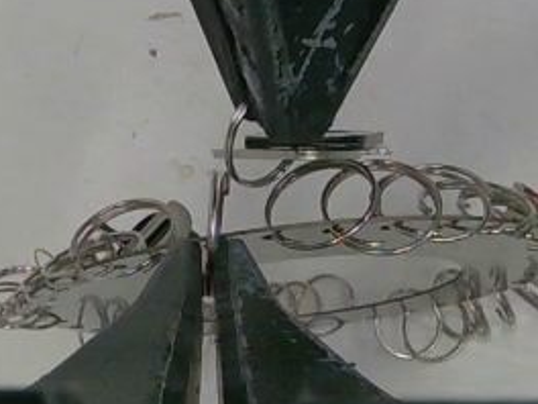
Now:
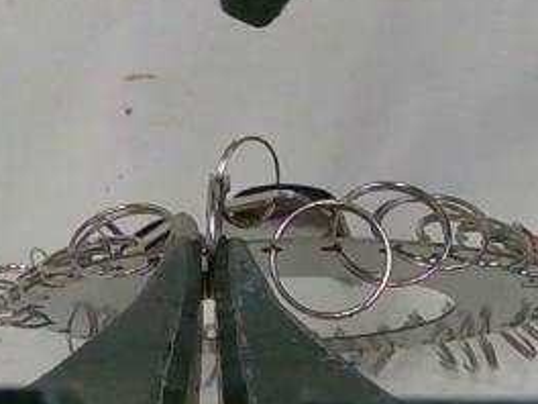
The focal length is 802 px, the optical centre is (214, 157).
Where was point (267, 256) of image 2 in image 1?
moved
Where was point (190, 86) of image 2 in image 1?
hidden
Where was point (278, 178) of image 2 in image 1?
hidden
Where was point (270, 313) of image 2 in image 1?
on the gripper
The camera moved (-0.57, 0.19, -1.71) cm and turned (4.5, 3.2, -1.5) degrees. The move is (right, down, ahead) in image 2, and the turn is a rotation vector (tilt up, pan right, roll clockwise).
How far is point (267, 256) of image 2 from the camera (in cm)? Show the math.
Match in image 1: it moved, so can't triangulate
Depth by eye ≈ 15.3 cm
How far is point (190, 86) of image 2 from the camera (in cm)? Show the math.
Match in image 1: hidden, so can't triangulate
Depth by eye ≈ 34.6 cm
